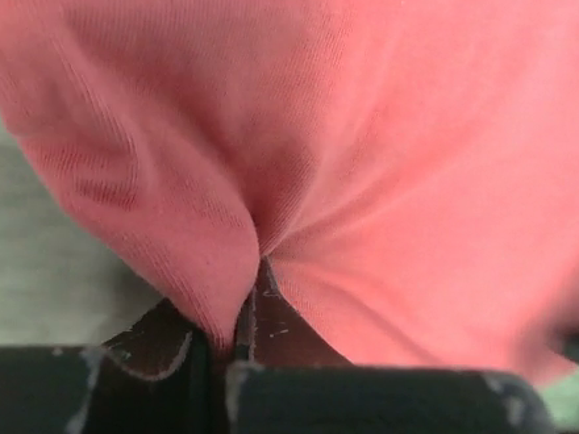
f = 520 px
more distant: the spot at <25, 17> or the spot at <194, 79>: The spot at <194, 79>.
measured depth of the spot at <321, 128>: 14.0 centimeters.
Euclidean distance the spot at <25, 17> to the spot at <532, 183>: 18.3 centimeters.
